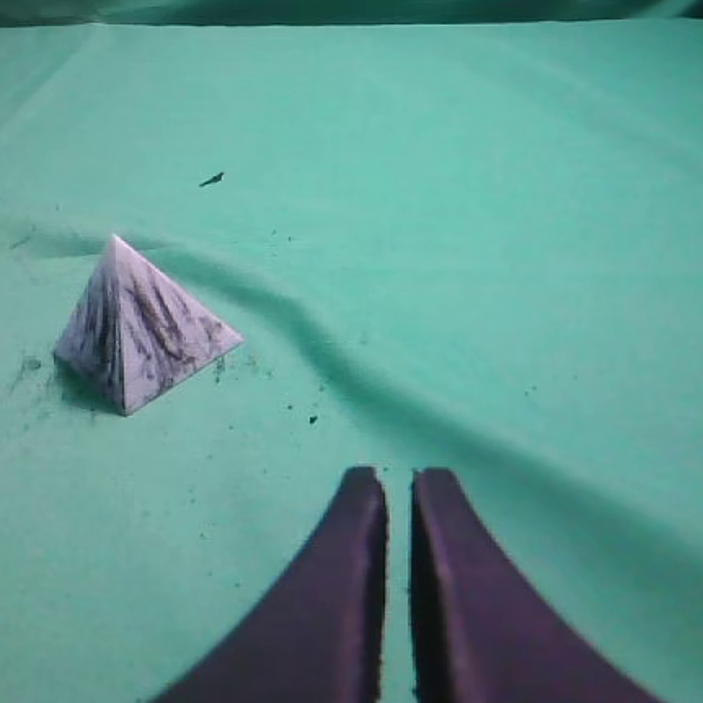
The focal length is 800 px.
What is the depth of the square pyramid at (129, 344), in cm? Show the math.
True size ≈ 5.6 cm
Edge pixels: (91, 391), (179, 285)
Apparent size = √((179 - 91)² + (391 - 285)²) = 138 px
Distance from the camera = focal length × true size / apparent size = 800 × 5.6 / 138 = 32.5 cm
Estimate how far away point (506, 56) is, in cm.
60.8
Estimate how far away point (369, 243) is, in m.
0.41
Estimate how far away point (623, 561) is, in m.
0.26
